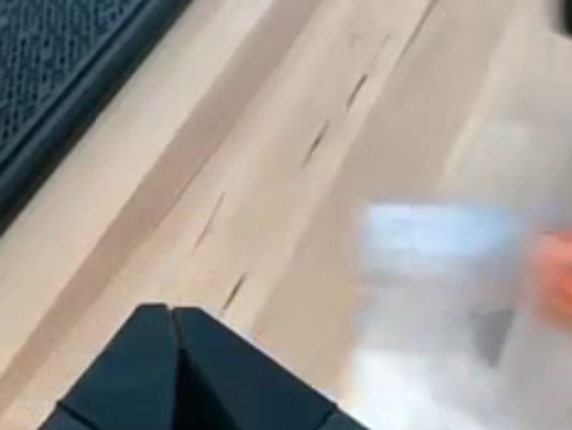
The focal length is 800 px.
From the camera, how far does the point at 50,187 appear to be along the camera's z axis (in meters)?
0.395

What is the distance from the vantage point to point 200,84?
0.431 meters

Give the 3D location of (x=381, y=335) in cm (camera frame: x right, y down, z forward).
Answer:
(3.3, 4.4, 30.7)

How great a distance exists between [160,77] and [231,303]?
6.61 inches

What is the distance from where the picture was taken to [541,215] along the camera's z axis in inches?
13.15

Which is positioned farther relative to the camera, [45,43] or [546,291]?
[45,43]

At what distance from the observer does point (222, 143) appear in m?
0.395

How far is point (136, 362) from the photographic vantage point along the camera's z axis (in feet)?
0.276

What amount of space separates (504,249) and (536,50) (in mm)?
122

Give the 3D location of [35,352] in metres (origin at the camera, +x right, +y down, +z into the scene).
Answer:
(-0.105, 0.058, 0.323)

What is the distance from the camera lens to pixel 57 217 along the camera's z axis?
37.8 cm

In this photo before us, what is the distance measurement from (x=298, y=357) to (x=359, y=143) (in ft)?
0.381

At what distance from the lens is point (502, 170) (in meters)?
0.354

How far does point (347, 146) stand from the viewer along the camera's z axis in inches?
14.92

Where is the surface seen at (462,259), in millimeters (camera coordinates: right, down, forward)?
(65, 17, 325)

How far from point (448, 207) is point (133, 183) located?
0.472ft

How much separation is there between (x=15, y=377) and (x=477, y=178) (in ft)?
0.682

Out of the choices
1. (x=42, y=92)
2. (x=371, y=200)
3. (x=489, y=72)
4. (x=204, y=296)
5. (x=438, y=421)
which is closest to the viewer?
(x=438, y=421)

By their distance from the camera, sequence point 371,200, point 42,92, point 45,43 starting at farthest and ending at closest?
point 45,43 → point 42,92 → point 371,200

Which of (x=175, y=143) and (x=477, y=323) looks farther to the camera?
(x=175, y=143)

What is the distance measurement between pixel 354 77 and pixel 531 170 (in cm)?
10.2

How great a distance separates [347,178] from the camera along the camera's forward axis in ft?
1.198
